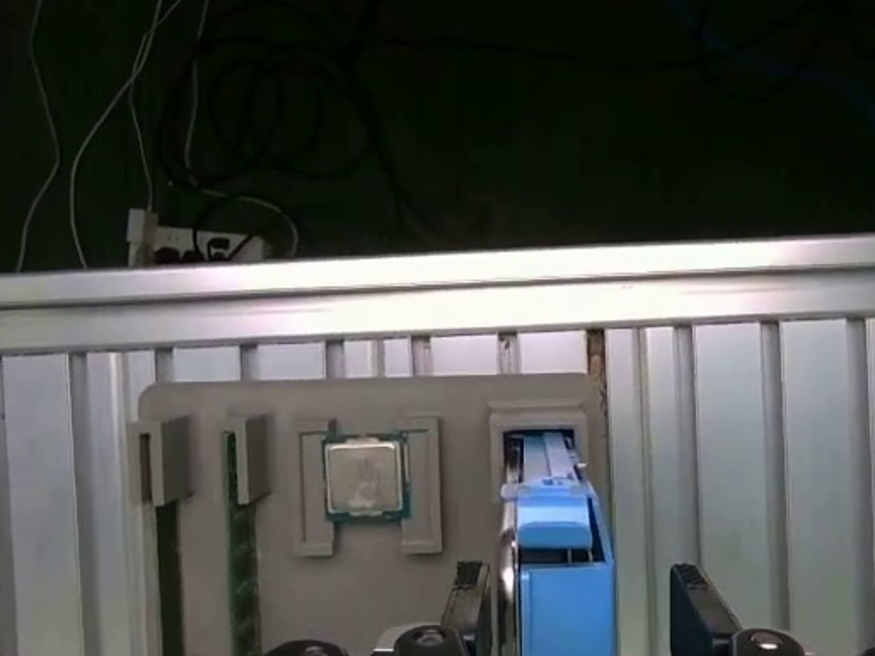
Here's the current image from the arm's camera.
To focus on the small square chip near (365, 477) instead of the disk near (560, 593), should a photographer set the lens farther or nearer? Answer: farther
If a robot mixed up left and right and fetched what it thought was the left one of the small square chip near (365, 477) and the disk near (560, 593) in this image, which would it bring, the small square chip near (365, 477) or the disk near (560, 593)? Answer: the disk
If the disk near (560, 593) slides left in the image, does the sideways gap between it and the small square chip near (365, 477) get smaller? Answer: yes
